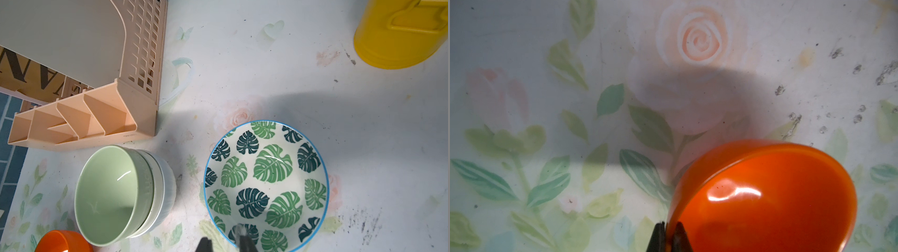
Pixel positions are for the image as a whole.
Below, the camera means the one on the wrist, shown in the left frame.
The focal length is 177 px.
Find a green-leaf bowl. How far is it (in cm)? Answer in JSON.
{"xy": [266, 181], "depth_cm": 22.3}
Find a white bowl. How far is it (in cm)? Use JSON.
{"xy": [167, 187], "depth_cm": 25.0}
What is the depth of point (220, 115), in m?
0.311
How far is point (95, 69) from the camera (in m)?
0.310
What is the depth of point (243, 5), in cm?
34.9
